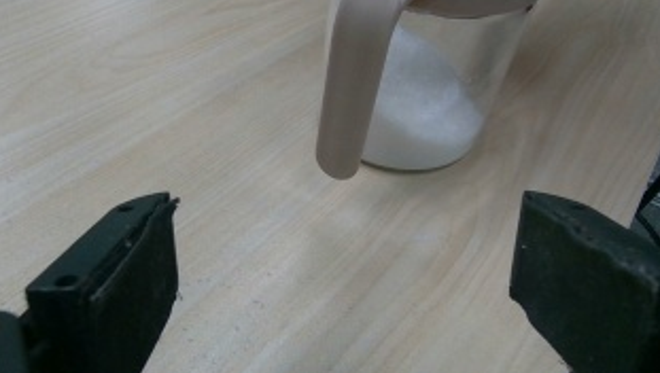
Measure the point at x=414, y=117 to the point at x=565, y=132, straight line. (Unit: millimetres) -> 100 mm
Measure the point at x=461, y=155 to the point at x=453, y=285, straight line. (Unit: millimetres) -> 66 mm
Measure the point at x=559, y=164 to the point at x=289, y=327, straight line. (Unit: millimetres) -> 150 mm
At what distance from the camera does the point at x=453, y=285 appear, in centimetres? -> 17.0 cm
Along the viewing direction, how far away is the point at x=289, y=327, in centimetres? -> 15.2 cm
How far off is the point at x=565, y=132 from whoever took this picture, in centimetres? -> 23.8 cm
